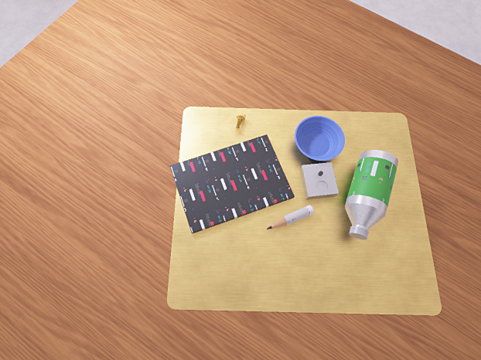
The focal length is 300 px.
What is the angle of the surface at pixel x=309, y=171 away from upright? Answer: 90°
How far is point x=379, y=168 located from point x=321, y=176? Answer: 10.0 cm
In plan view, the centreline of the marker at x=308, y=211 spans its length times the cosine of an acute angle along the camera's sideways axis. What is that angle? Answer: 24°
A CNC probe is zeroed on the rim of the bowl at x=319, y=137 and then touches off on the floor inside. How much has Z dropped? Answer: 2.7 cm
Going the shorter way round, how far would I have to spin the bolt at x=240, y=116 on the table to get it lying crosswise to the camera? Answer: 75°
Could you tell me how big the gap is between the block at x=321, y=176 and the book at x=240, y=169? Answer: 2.2 cm
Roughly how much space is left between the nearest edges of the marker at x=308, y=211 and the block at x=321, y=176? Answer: 1.3 cm
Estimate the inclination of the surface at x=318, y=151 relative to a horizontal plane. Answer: 0°
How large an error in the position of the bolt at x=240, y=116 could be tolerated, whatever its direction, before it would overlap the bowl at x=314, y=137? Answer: 10.6 cm
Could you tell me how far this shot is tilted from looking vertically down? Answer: 20°
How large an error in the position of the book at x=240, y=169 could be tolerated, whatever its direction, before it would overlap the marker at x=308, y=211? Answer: 2.6 cm
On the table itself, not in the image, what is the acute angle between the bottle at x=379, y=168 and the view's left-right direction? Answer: 69°
